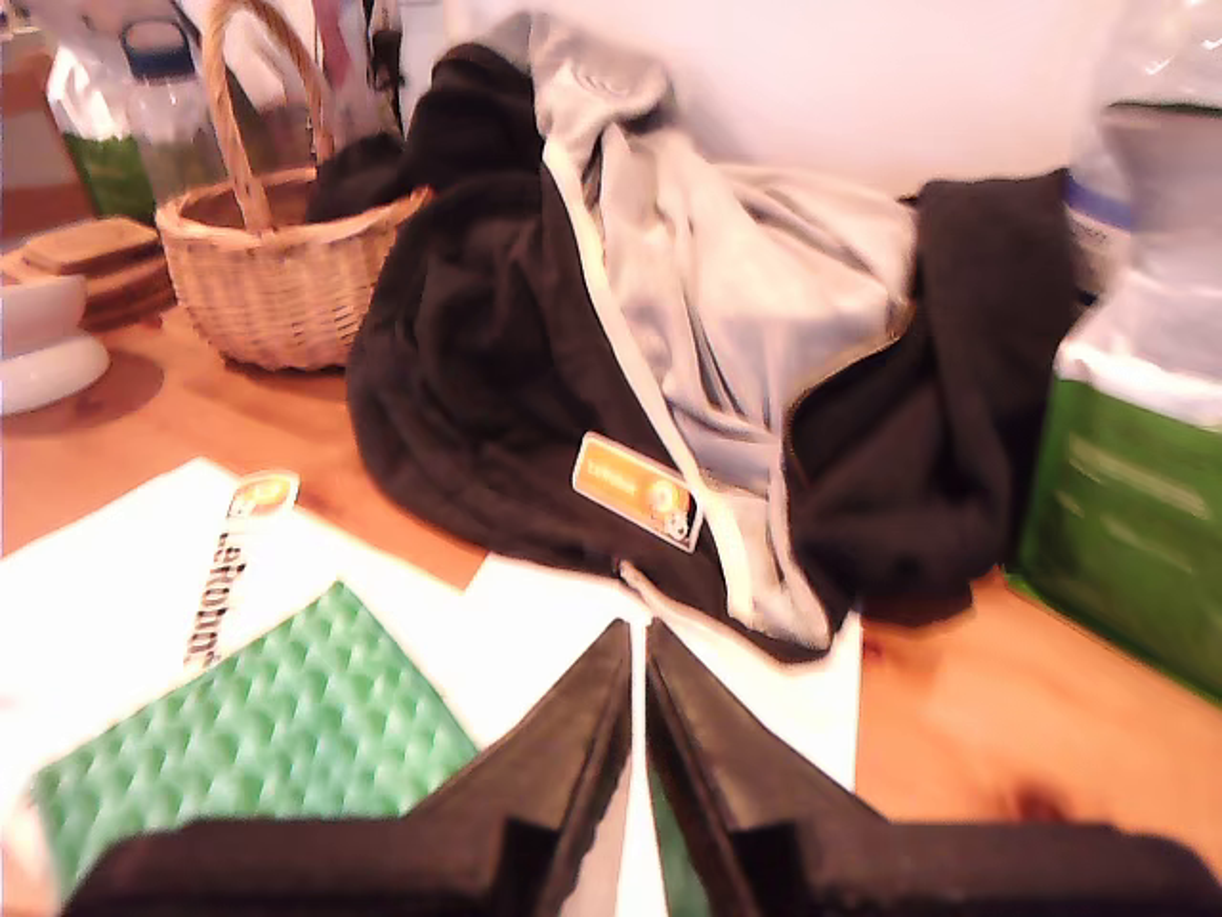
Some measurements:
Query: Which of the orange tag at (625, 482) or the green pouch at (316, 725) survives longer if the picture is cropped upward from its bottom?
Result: the orange tag
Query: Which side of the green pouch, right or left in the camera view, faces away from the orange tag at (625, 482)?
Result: left
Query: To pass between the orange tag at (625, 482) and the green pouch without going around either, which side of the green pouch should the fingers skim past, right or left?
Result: right
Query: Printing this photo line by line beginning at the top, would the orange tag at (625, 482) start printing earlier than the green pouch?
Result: yes
